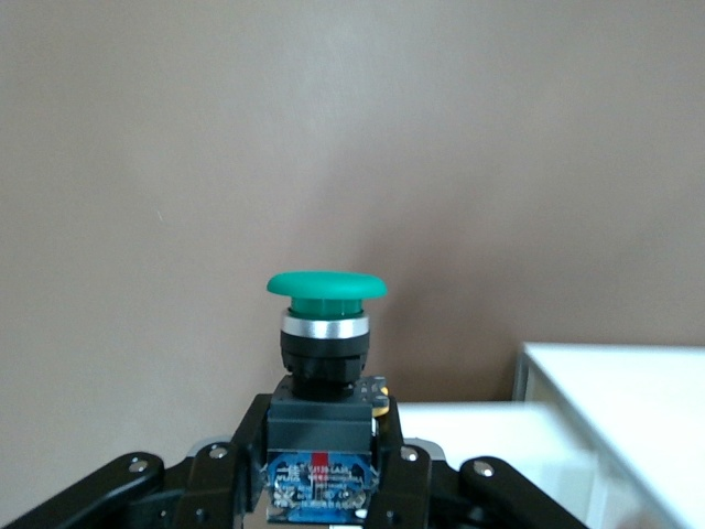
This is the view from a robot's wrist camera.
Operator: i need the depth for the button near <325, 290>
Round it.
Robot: 13 centimetres.
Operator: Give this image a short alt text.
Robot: Green push button at a black gripper
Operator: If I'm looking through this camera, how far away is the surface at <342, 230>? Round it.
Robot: 36 centimetres.
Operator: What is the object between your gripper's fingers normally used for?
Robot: Being pressed to operate a switch
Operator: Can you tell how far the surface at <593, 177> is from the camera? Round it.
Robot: 35 centimetres.
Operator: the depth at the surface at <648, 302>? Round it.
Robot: 37 centimetres.
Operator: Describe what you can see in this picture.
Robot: A green mushroom-shaped push button with a silver ring and a black base stands between black gripper fingers, in front of a plain greyish-brown wall with white surfaces to the right.
